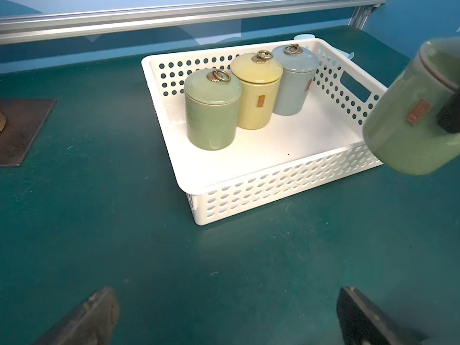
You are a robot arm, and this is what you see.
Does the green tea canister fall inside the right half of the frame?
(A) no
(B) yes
(B) yes
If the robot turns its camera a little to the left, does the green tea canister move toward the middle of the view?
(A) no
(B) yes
(A) no
